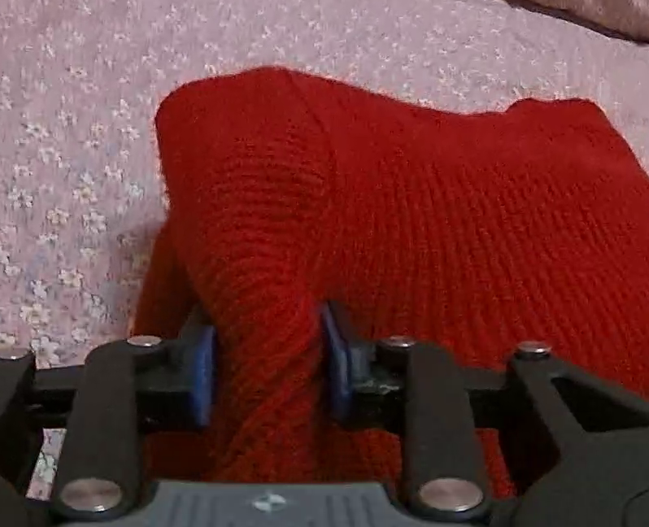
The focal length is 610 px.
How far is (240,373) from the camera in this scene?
124 mm

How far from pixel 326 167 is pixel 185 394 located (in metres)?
0.104

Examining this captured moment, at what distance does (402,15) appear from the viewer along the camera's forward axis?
0.516m

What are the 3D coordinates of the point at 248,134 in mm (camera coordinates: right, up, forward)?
(-23, 39, 182)

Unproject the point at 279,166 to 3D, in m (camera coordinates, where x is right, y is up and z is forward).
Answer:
(-0.013, 0.028, 0.173)

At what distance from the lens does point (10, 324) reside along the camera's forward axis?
0.646 ft

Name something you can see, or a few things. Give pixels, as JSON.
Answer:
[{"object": "red knitted garment", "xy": [451, 231]}]

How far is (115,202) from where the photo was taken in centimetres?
25.8

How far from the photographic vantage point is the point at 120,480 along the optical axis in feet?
0.215

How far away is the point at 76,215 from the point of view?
244mm

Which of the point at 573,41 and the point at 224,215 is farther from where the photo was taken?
the point at 573,41

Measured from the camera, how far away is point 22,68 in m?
0.307

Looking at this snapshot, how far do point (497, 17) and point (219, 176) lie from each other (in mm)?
515

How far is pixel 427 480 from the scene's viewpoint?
6.9 centimetres

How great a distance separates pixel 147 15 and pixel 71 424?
385mm

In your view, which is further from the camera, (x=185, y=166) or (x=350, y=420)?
(x=185, y=166)

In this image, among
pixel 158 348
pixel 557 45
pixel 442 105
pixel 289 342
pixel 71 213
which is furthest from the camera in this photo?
pixel 557 45

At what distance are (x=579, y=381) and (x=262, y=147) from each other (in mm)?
116
